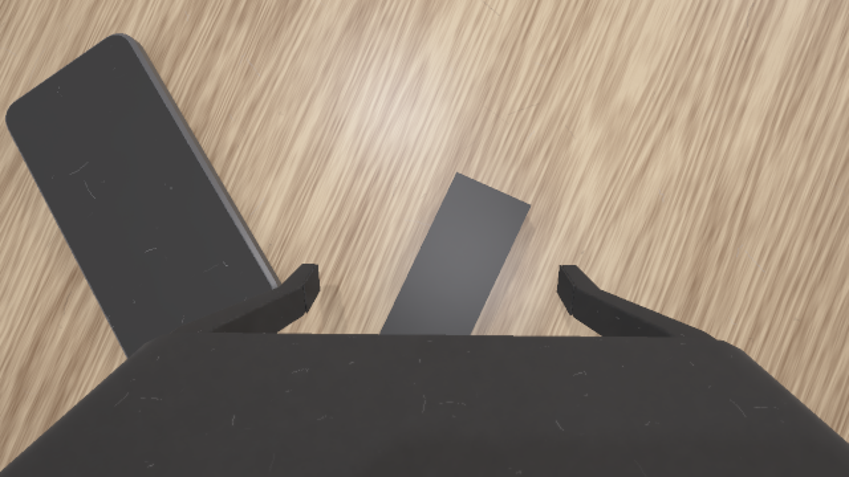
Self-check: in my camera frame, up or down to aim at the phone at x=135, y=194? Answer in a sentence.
Nudge it up.
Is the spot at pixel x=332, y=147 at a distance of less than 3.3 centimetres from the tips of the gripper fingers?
No
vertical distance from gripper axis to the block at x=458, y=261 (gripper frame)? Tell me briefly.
Roughly 0.8 centimetres up.
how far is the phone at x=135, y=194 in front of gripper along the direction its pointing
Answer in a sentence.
The phone at x=135, y=194 is 2.8 centimetres ahead.
